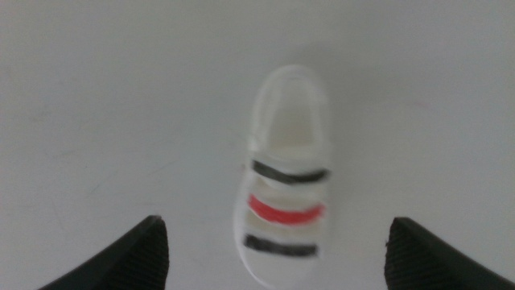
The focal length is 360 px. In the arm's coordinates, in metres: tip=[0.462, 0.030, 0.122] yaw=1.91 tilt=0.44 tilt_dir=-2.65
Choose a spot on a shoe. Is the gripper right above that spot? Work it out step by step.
Shoe: at (283, 174)
Spot straight below the gripper: (280, 212)
Gap right in the image ≈ 0.001 m
Gap up in the image ≈ 0.022 m
Image right, in the arm's axes = (cos(yaw), sin(yaw)) = (cos(1.91), sin(1.91)) = (-0.333, 0.943)
Image up, in the arm's axes = (-sin(yaw), cos(yaw)) = (-0.943, -0.333)
Move = gap right * image right + gap up * image up = 0.001 * (-0.333, 0.943) + 0.022 * (-0.943, -0.333) = (-0.021, -0.006) m
Goal = tip + move = (0.462, 0.030) + (-0.021, -0.006) = (0.441, 0.024) m
Length of the move = sqrt((-0.021)^2 + (-0.006)^2) = 0.022 m
Lined up (within 0.02 m)? 0.022 >= 0.02, so no
